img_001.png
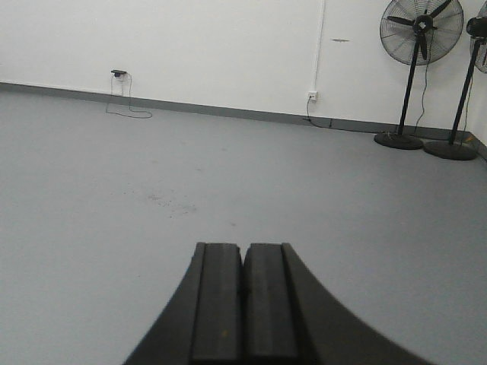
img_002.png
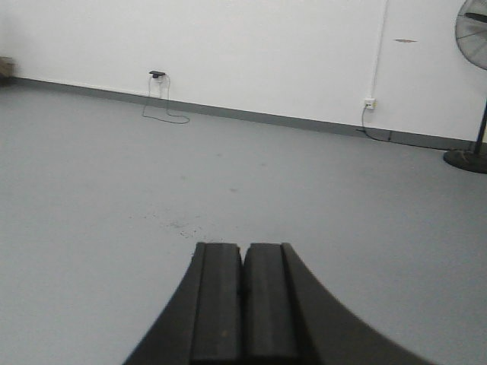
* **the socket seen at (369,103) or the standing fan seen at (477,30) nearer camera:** standing fan
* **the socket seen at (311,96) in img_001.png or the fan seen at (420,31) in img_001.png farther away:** socket
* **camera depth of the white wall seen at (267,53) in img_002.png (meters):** 3.21
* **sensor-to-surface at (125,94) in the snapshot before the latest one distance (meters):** 3.94
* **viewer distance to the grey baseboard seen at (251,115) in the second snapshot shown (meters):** 3.48
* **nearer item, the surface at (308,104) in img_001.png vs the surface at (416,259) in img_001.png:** surface at (416,259) in img_001.png
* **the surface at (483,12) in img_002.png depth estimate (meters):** 2.52
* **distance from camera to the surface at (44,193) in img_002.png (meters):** 2.09
